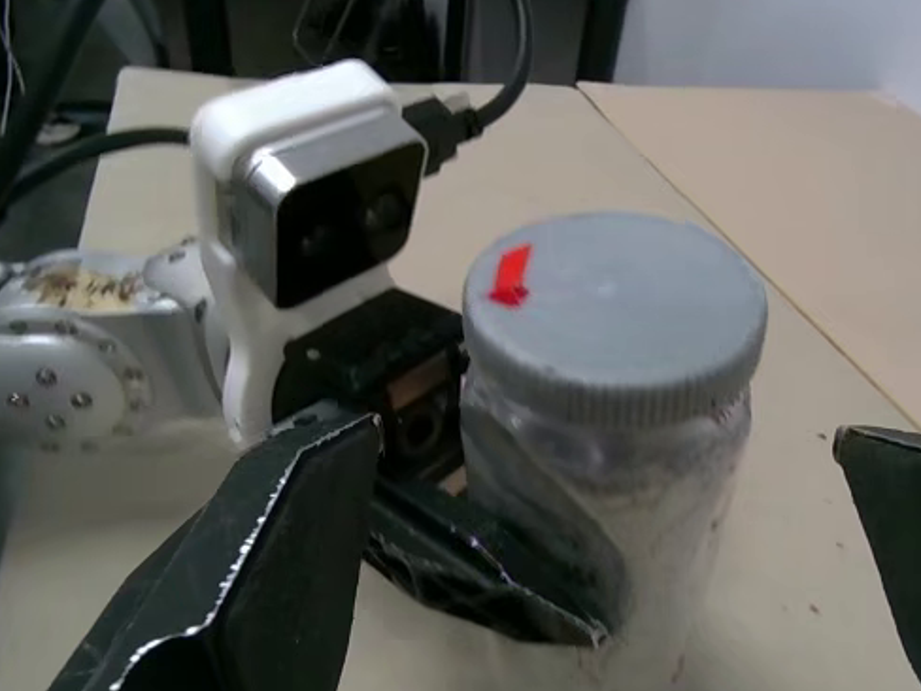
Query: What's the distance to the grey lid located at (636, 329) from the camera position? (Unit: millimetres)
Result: 120mm.
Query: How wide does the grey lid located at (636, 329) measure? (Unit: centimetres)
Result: Somewhere near 5cm.
